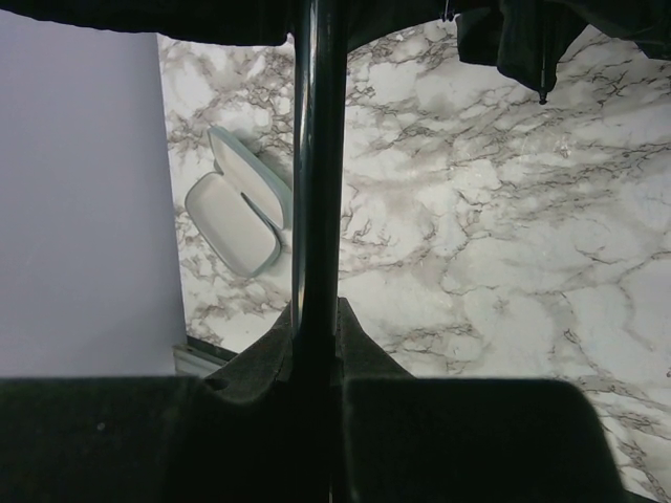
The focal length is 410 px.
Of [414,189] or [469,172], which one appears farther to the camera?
[414,189]

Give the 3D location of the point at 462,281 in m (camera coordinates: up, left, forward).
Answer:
(-0.027, -0.121, 0.398)

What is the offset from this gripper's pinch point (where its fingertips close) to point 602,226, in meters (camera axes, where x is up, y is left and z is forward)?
(0.041, -0.212, 0.168)

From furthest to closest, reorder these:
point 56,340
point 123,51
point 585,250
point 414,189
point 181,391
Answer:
point 123,51 > point 56,340 > point 414,189 > point 585,250 > point 181,391

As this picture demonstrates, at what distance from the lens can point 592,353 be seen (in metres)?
0.34

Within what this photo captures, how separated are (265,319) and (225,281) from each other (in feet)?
0.33

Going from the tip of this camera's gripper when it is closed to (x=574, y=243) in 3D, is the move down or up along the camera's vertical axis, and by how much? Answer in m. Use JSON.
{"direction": "up", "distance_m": 0.028}

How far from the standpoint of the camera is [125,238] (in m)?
0.70

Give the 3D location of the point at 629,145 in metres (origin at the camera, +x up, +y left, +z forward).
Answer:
(0.080, -0.214, 0.299)

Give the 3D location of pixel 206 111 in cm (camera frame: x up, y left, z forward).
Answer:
(21.4, 19.9, 61.7)

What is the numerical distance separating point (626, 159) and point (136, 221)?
69.5 centimetres

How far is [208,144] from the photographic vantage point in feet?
2.05

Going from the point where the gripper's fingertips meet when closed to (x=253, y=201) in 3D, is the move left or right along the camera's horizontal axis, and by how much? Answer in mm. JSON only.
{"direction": "left", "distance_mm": 112}

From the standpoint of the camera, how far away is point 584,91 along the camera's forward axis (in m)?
0.31

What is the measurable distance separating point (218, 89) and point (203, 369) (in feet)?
1.54

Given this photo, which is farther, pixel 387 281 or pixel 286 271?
pixel 286 271

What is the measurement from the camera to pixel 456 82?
37.3 cm

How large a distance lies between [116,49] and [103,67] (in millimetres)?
41

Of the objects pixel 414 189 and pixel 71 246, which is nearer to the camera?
pixel 414 189

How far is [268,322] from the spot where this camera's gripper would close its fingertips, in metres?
0.46

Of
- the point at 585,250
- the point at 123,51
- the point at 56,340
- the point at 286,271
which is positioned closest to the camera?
the point at 585,250

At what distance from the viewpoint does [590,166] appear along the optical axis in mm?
317

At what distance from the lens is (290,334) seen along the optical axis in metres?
0.10

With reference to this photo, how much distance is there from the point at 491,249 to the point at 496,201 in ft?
0.14

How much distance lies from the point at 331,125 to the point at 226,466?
67mm

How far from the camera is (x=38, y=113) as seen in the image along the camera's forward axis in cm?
59.5

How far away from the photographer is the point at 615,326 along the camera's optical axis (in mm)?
322
